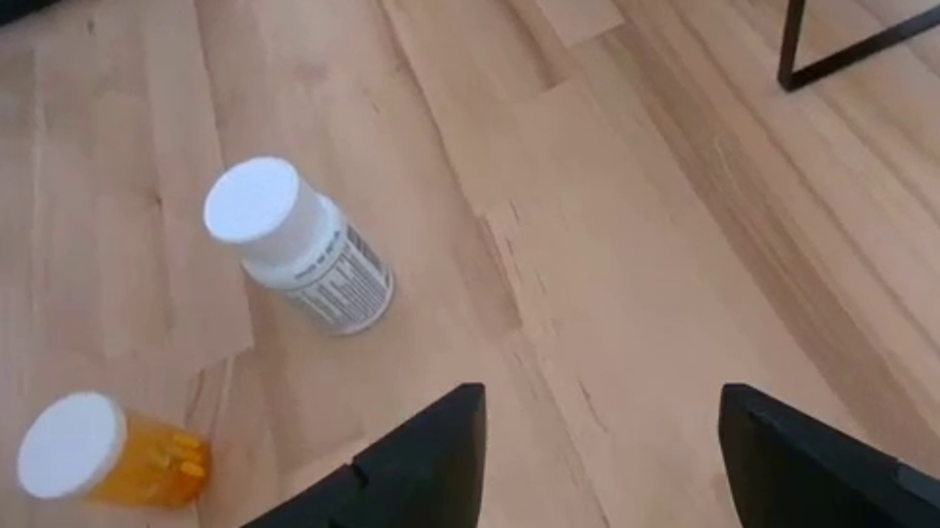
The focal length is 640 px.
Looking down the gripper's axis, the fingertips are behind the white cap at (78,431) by 13.1 cm.
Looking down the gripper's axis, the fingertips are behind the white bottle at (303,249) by 16.8 cm.
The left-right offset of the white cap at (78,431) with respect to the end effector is 20.9 cm left.
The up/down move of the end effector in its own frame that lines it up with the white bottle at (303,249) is 2.1 cm down.
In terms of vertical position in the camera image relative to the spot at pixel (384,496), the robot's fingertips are further up.
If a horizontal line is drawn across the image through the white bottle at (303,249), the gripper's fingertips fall below it.
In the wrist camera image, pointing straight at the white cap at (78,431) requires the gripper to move down.
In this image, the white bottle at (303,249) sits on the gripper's left.
